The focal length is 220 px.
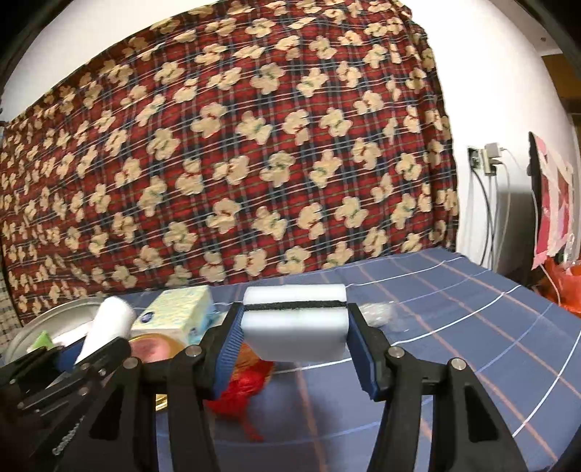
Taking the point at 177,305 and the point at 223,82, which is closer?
the point at 177,305

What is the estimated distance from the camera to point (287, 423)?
0.155 m

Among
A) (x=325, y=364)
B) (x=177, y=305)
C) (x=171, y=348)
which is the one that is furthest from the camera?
(x=177, y=305)

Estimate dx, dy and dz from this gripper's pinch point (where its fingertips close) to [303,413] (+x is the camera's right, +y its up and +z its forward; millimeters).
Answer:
(8, -113, 36)

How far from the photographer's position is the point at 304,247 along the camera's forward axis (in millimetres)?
507

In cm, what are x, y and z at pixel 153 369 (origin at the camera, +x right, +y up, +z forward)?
(-5.5, -4.7, 6.6)

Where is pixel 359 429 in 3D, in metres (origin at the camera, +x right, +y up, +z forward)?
(0.056, -0.153, 0.138)

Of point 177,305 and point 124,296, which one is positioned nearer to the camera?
point 177,305

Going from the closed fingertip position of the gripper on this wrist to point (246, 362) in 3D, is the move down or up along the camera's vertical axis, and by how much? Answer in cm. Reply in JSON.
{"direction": "down", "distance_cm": 7.6}

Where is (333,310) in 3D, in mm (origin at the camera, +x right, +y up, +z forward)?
(19, -29, 104)

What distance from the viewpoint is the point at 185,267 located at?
468mm

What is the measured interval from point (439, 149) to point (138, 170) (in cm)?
72.6

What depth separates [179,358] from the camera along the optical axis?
0.224ft

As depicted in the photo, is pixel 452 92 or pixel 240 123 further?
pixel 452 92

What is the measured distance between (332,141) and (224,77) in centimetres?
28.1

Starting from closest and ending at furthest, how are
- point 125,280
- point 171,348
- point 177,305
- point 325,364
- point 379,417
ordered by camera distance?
point 379,417 < point 171,348 < point 325,364 < point 177,305 < point 125,280

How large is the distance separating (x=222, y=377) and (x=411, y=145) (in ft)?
1.999

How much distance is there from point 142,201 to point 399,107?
0.658m

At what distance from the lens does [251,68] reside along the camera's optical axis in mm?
351

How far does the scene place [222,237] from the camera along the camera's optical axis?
0.463 meters

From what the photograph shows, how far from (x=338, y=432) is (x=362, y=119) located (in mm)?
559

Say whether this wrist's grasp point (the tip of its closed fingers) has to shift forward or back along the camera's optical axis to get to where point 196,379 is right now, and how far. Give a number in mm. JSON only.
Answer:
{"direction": "back", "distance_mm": 66}

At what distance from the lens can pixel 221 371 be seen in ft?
0.239

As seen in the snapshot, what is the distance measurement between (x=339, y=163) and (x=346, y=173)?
0.094 feet

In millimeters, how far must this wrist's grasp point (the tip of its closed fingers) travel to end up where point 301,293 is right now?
22

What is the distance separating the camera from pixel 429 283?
363 mm

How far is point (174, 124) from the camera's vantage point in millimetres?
365
